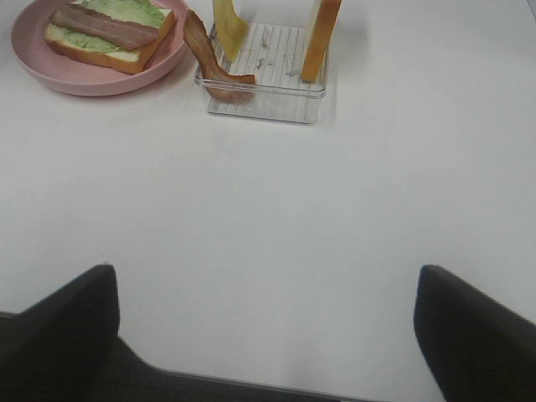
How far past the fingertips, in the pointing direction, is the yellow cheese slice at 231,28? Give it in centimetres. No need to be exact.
Approximately 43 cm.
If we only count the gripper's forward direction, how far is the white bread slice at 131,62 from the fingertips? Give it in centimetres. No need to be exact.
About 38 cm along the axis.
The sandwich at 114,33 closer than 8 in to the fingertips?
no
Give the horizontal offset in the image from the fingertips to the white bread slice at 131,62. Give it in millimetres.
Just about 141 mm to the left.
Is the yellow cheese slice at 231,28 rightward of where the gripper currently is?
no
